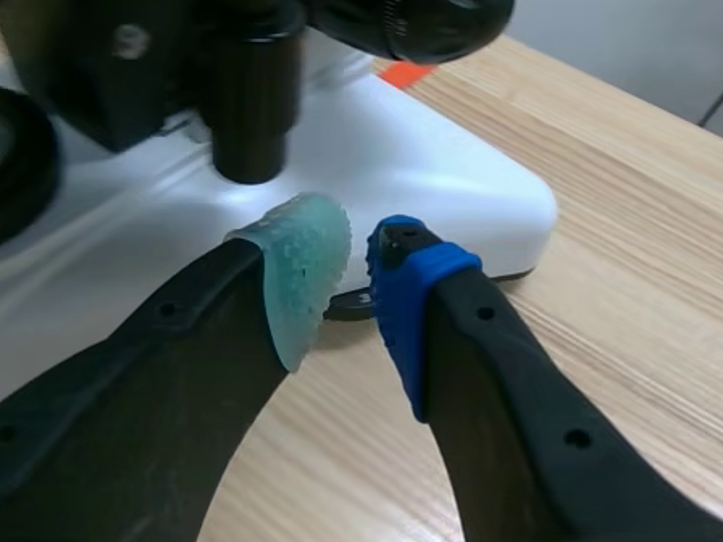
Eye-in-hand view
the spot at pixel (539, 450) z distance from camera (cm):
6.4
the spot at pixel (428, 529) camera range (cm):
20.6
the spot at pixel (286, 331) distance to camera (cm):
11.2
